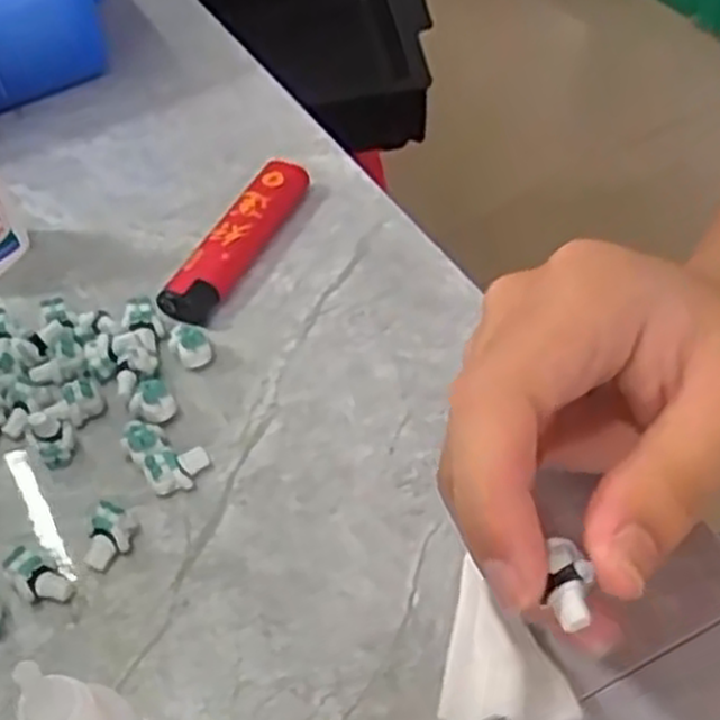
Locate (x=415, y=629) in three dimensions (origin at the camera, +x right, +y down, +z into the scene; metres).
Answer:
(0.015, 0.072, 0.231)

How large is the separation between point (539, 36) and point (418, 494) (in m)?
1.866

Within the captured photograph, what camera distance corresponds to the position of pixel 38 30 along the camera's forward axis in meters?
0.398

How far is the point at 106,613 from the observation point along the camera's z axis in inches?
9.42

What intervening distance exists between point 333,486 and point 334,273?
0.307ft

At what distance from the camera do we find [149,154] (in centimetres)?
38.6

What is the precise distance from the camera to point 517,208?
5.334 feet

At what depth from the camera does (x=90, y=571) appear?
0.808 feet

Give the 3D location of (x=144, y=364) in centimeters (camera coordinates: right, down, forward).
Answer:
(-7.0, 0.3, 29.4)

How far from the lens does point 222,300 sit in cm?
32.0

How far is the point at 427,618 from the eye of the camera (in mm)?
233

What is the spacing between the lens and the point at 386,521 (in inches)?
10.04

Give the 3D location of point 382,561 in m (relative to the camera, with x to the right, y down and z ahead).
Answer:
(0.006, 0.057, 0.246)

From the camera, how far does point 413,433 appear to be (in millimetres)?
278

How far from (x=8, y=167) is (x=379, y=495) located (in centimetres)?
22.7
